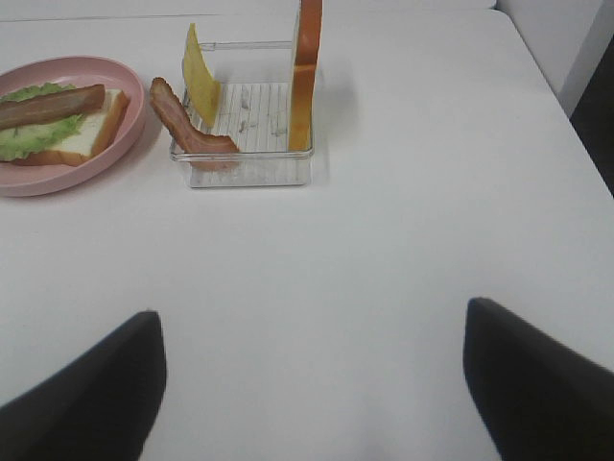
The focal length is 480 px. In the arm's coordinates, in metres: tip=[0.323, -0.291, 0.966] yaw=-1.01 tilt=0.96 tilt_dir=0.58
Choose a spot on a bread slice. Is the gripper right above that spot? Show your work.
Bread slice: pixel (97, 133)
Spot straight below the gripper: below the image
Gap right in the image ≈ -0.214 m
Gap up in the image ≈ 0.304 m
Image right, in the arm's axes = (cos(yaw), sin(yaw)) = (cos(-1.01), sin(-1.01)) = (0.532, -0.847)
Image up, in the arm's axes = (-sin(yaw), cos(yaw)) = (0.847, 0.532)
Move = gap right × image right + gap up × image up = -0.214 × (0.532, -0.847) + 0.304 × (0.847, 0.532) = (0.144, 0.343) m
Target = tip + move = (0.323, -0.291) + (0.144, 0.343) = (0.467, 0.052) m
Length of the move = √(0.144² + 0.343²) = 0.372 m
Lined up (within 0.02 m)? 0.372 ≥ 0.02, so no
